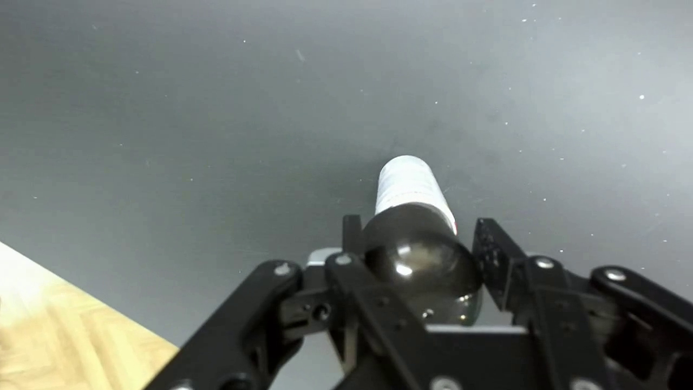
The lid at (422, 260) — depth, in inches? 5.9 in
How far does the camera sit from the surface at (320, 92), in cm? 36.8 cm
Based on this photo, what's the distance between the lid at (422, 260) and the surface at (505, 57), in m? 0.265 m
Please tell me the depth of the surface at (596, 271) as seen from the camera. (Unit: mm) 119 mm
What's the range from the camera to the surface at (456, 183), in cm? 38.1 cm
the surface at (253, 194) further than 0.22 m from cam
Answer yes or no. Yes
